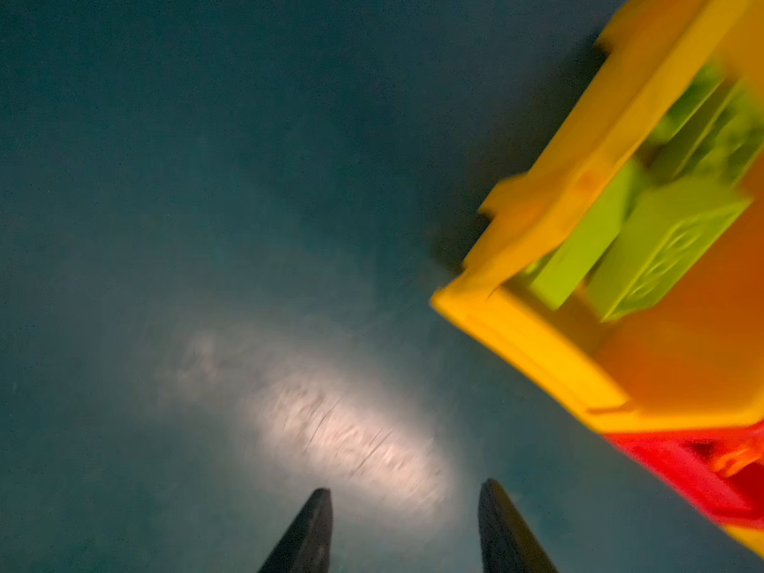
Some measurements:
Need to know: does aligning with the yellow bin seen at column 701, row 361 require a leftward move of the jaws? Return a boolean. false
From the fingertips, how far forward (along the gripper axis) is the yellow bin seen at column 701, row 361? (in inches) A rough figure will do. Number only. 2
